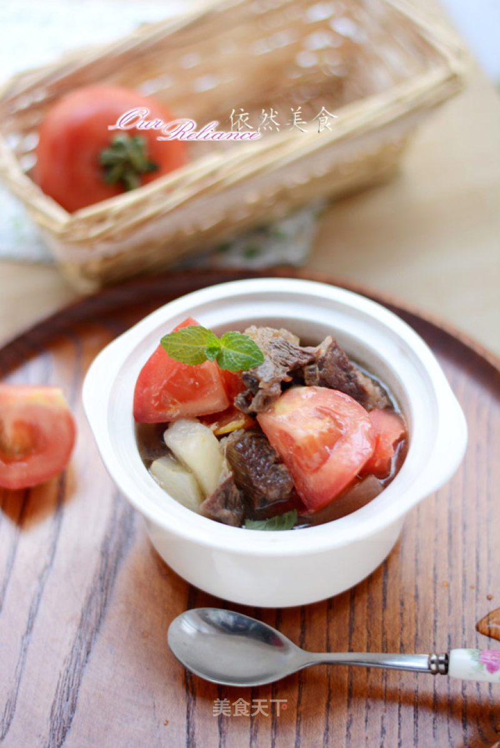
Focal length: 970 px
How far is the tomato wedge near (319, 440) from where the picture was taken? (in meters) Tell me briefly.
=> Close to 0.366 meters.
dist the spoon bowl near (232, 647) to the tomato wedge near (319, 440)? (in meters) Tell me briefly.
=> ~0.089 meters
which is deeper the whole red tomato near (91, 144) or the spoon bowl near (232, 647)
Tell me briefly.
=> The whole red tomato, I'd say.
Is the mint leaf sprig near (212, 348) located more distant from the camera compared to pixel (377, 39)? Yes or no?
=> no
